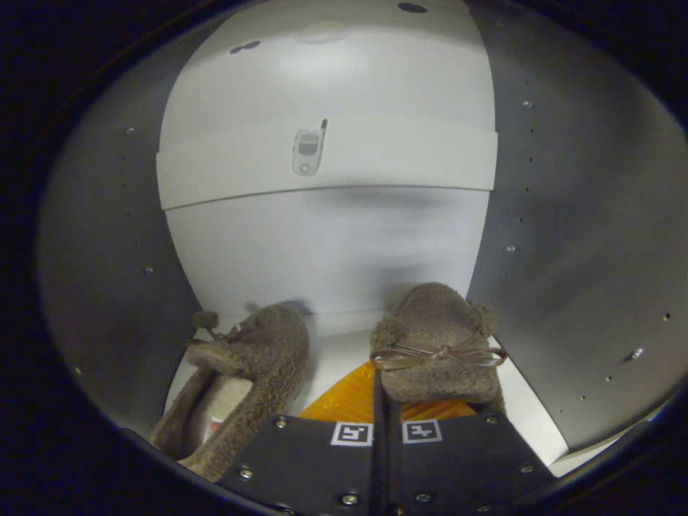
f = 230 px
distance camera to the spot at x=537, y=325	5.7 in
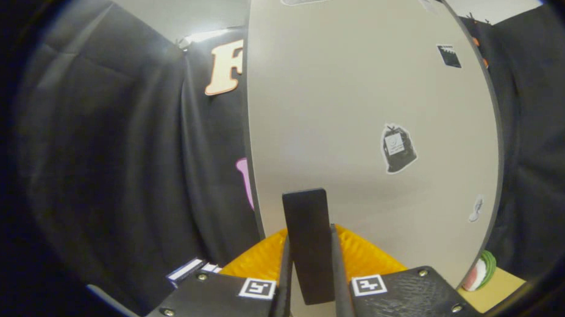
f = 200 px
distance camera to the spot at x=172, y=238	25.5 in
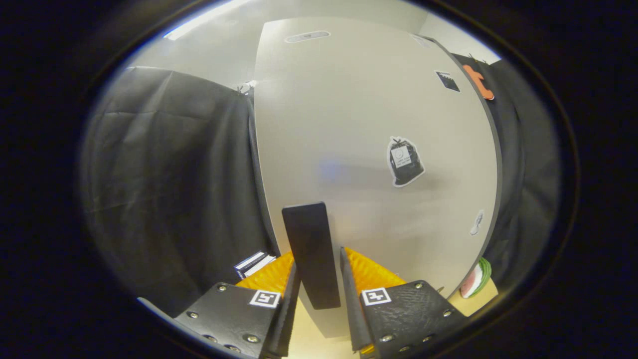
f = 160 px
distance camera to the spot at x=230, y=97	30.1 in
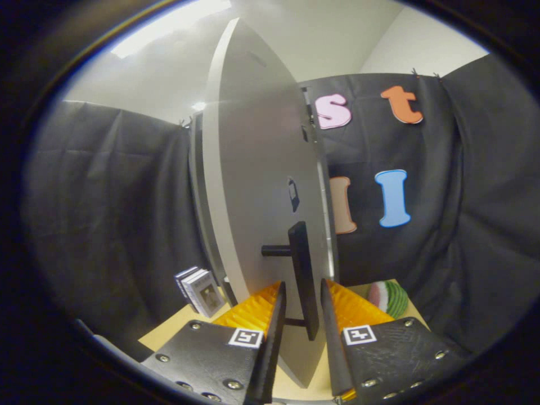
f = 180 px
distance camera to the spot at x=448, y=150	22.9 in
